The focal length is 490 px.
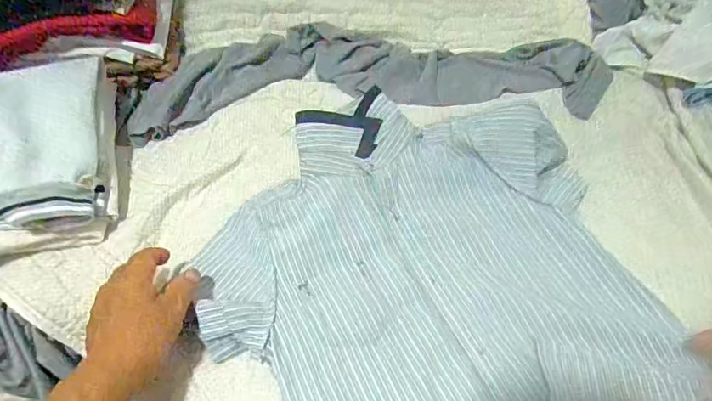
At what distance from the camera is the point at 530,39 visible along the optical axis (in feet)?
2.310

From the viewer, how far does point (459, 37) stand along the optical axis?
0.732 metres

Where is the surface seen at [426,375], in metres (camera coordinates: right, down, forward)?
(0.059, 0.148, 0.411)

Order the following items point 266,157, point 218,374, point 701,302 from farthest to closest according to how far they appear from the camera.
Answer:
point 266,157, point 701,302, point 218,374

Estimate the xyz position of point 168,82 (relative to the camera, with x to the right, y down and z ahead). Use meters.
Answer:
(-0.247, -0.155, 0.641)

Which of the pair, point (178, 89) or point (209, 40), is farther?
point (209, 40)

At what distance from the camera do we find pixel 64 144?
0.510 m

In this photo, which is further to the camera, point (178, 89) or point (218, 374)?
point (178, 89)

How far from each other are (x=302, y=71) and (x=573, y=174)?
36.8 cm

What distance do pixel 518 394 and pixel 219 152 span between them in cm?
41.1

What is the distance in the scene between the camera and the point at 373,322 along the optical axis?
441 millimetres

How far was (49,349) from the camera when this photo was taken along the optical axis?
48.8 cm

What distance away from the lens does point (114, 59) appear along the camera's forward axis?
63.5cm

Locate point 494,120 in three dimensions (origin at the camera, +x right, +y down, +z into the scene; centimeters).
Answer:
(15.2, -8.8, 53.4)

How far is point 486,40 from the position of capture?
2.366 feet

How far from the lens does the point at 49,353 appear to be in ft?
1.600

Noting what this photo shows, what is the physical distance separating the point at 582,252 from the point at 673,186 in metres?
0.171

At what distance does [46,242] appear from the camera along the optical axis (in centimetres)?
49.7

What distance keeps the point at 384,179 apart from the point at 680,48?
432 millimetres

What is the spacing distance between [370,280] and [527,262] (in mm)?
157

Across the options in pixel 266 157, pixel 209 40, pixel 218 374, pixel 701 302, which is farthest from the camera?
pixel 209 40

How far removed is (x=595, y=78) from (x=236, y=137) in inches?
18.30

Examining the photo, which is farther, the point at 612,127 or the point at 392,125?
the point at 612,127
